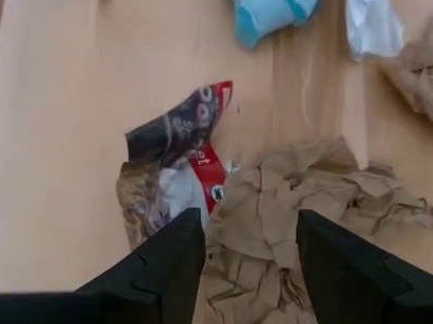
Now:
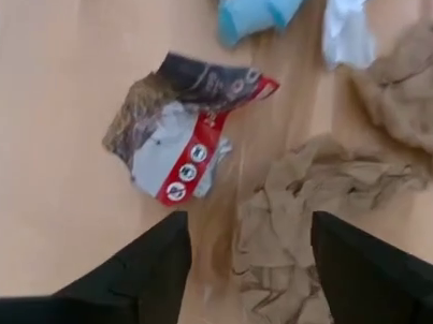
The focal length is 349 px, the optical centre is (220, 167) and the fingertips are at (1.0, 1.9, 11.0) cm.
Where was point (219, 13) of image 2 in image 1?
[236, 14]
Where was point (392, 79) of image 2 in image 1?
[426, 65]
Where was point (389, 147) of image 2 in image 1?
[432, 136]
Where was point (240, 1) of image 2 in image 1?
out of view
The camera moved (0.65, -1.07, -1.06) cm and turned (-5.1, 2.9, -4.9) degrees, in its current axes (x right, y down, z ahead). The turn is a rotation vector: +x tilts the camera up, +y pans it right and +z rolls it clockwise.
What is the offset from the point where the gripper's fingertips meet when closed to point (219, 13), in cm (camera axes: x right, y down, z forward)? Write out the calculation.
Match in image 1: (236, 14)
Lens distortion: small
With the camera's turn undone = (236, 14) rotated by (5.1, -2.9, 4.9) degrees = (234, -23)
Shift in y = -23 - 13 = -36 px
Pixels from centre = -23 - 167 = -190 px
Depth = (focal length * move down - pixels from centre * move ahead) / shift = (349 * (-1.07) - (-190) * (-1.06)) / (-36) = (-373.43 - 201.4) / (-36) = -574.83 / (-36) = 16.0 cm
Right of the camera = (x - centre x) * depth / focal length = (219 - 220) * 16.0 / 349 = 0.0 cm
Down from the camera = (y - centre y) * depth / focal length = (13 - 167) * 16.0 / 349 = -7.1 cm
From the fingertips = (right, down, depth) - fingertips = (0.0, -7.1, 16.0) - (1.0, 1.9, 11.0) = (-1.0, -9.0, 5.0) cm
Is that point where the fingertips would close? no
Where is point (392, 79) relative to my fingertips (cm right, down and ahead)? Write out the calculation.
Match in image 1: (426, 65)
Lens distortion: small
With the camera's turn undone = (426, 65) rotated by (5.1, -2.9, 4.9) degrees = (417, 51)
Shift in y = 51 - 79 = -28 px
Pixels from centre = 51 - 167 = -116 px
Depth = (focal length * move down - pixels from centre * move ahead) / shift = (349 * (-1.07) - (-116) * (-1.06)) / (-28) = (-373.43 - 122.96) / (-28) = -496.39 / (-28) = 17.7 cm
Right of the camera = (x - centre x) * depth / focal length = (392 - 220) * 17.7 / 349 = 8.7 cm
Down from the camera = (y - centre y) * depth / focal length = (79 - 167) * 17.7 / 349 = -4.5 cm
From the fingertips = (right, down, depth) - fingertips = (8.7, -4.5, 17.7) - (1.0, 1.9, 11.0) = (7.7, -6.4, 6.7) cm
Is that point where the fingertips would close? no
